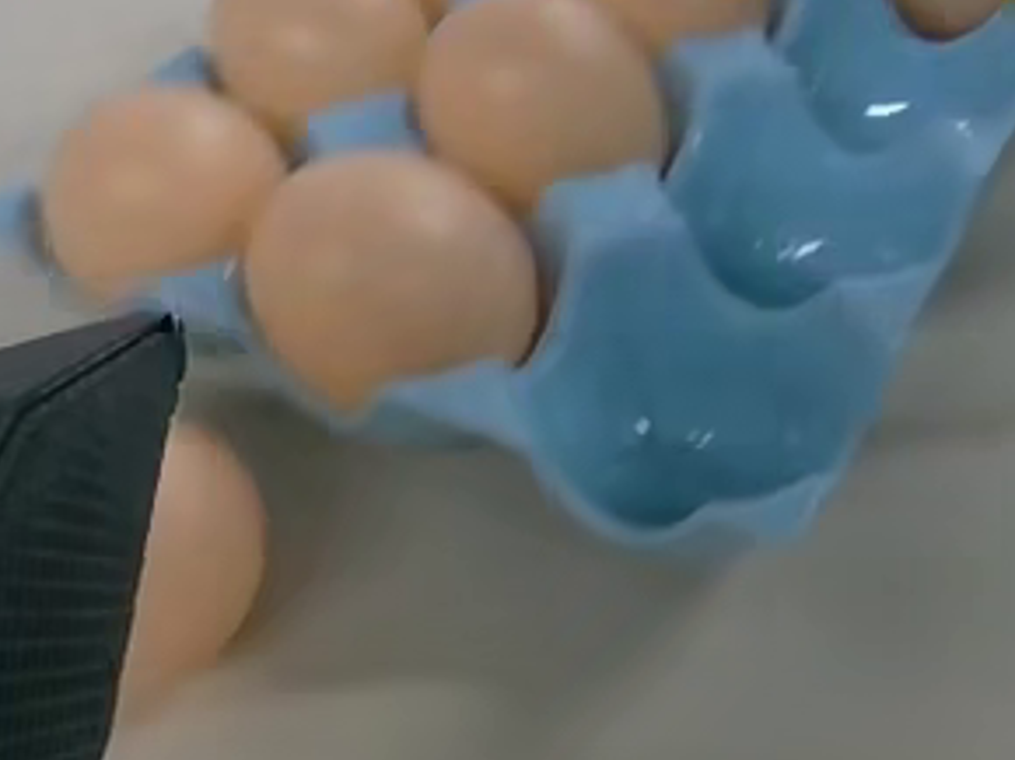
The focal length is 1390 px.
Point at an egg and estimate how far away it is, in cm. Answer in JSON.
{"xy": [386, 274], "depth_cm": 19.6}
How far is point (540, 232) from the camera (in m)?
0.218
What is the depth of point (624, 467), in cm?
20.1
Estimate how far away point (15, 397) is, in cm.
7.8
